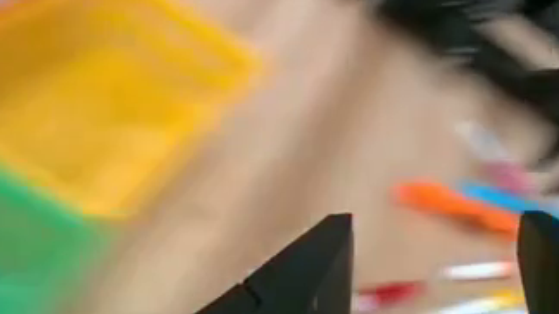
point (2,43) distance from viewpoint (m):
0.321
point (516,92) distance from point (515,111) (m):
0.022
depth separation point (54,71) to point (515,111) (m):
0.192
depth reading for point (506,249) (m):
0.428
